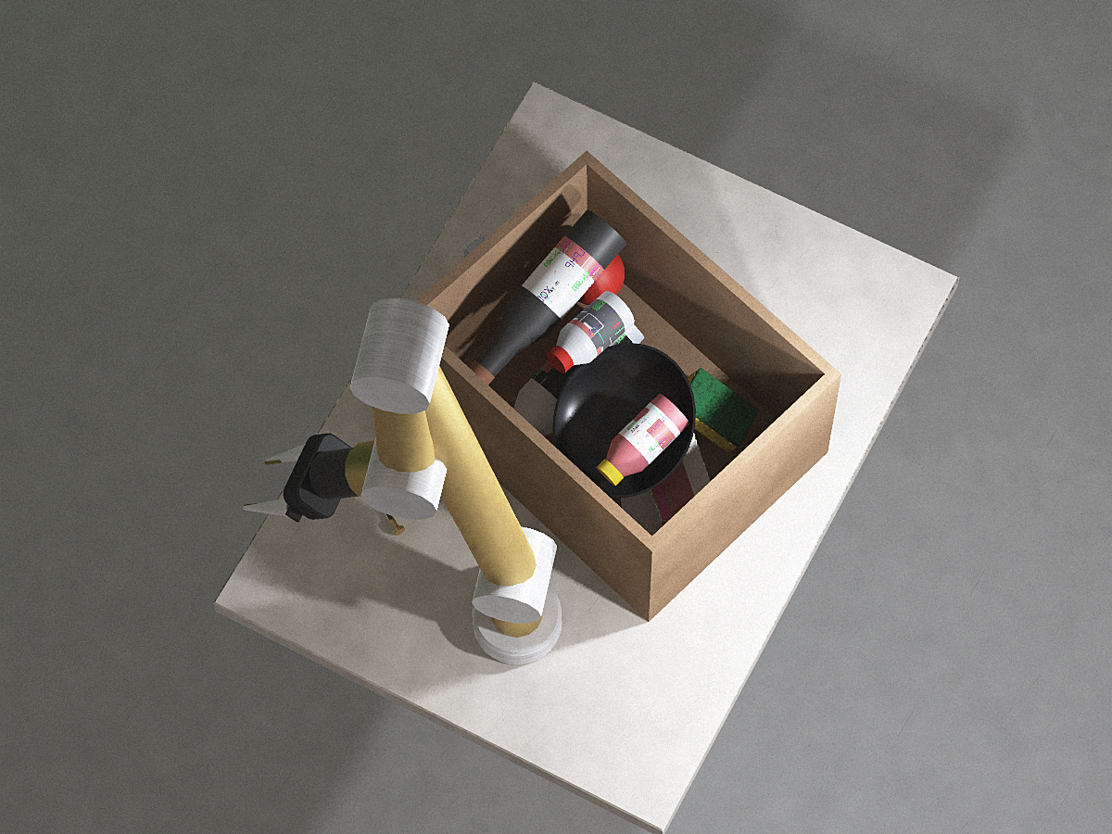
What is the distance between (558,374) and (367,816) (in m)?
1.012

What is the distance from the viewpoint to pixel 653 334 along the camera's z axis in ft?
12.378

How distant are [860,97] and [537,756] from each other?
65.33 inches

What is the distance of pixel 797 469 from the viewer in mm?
3657

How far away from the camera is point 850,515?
4601 millimetres

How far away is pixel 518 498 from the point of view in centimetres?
368.1

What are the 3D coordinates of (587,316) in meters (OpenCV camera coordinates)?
(0.035, -0.114, 3.573)

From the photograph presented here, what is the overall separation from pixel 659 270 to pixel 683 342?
12.5 centimetres

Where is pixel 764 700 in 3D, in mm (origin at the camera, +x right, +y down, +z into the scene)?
(295, 402, 4487)

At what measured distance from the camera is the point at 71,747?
175.89 inches

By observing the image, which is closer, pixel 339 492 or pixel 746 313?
pixel 339 492

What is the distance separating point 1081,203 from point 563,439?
1475 mm

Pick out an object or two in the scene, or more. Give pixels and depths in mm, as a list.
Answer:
- bottle (590, 332): 3563 mm

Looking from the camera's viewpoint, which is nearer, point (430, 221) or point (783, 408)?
point (783, 408)

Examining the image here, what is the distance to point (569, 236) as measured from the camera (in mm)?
3589

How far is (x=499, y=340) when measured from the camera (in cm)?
358.6

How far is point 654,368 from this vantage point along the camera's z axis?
359.3 centimetres

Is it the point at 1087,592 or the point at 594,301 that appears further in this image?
the point at 1087,592
